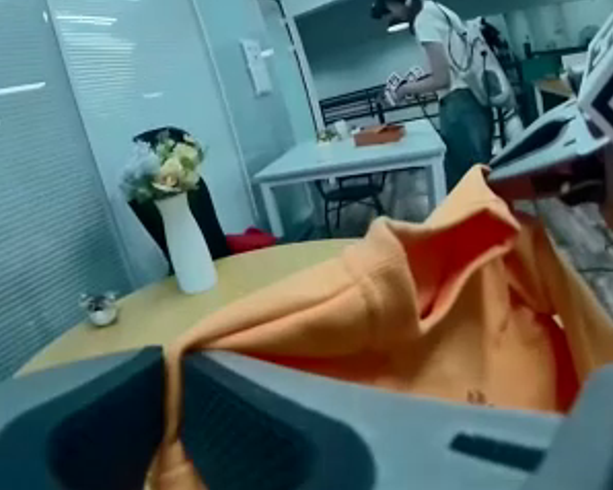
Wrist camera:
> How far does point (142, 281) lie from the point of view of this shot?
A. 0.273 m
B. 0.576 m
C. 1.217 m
C
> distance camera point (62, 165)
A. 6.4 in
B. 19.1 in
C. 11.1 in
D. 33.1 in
D
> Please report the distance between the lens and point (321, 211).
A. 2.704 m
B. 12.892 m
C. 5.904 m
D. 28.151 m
A
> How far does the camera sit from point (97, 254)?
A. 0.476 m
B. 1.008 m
B
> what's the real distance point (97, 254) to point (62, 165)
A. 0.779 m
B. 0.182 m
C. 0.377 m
C
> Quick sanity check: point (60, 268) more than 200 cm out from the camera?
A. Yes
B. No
B
